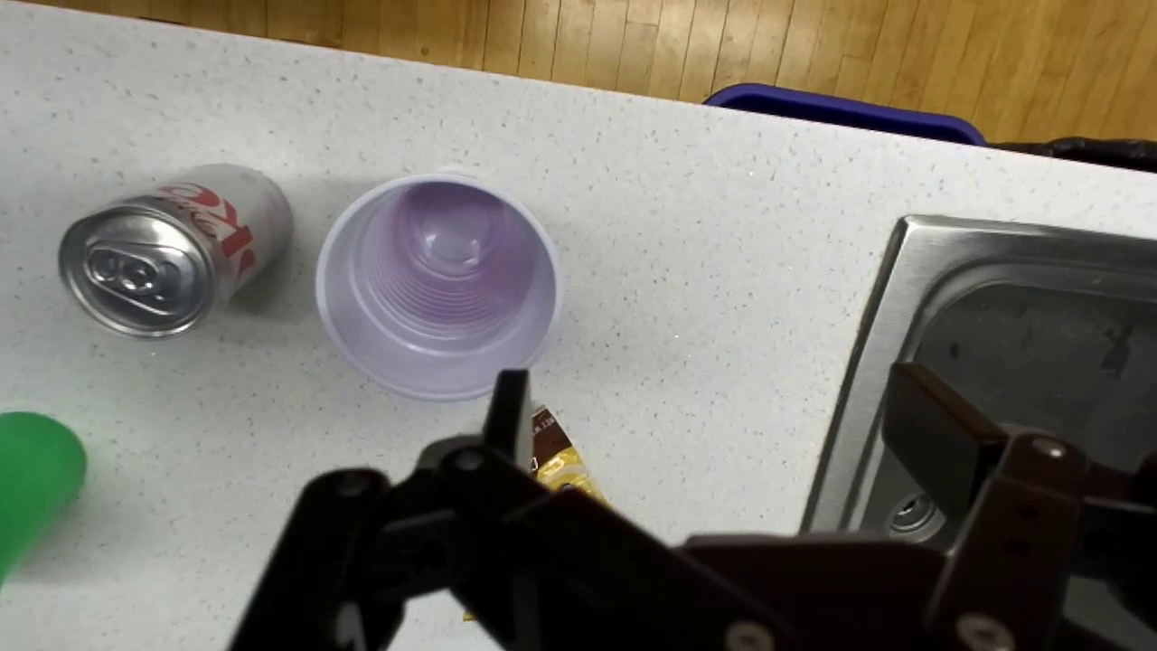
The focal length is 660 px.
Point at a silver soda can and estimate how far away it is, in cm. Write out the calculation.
Location: (163, 254)
Edge pixels: (148, 191), (212, 308)
Size in the image = √((212 − 148)² + (308 − 191)²) = 133 px
True size ≈ 4.9 cm
Distance from the camera = focal length × true size / size in the image = 660 × 4.9 / 133 = 24.3 cm
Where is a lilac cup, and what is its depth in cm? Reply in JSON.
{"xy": [439, 286], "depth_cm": 35.3}
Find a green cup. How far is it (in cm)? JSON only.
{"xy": [42, 453], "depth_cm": 35.7}
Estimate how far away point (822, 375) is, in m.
0.43
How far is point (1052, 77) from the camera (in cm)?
125.4
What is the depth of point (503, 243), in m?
0.36
